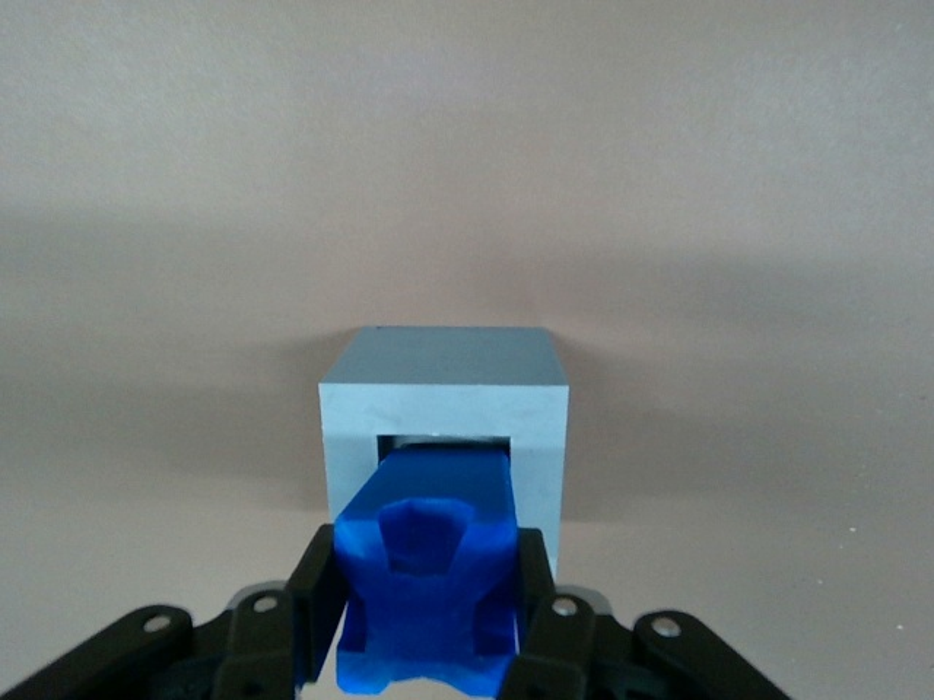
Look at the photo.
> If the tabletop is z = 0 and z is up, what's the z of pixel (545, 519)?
76 millimetres.
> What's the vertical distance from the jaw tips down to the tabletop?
130 millimetres.
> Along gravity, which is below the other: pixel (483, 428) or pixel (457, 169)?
Pixel (457, 169).
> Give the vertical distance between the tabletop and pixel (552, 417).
79 millimetres.
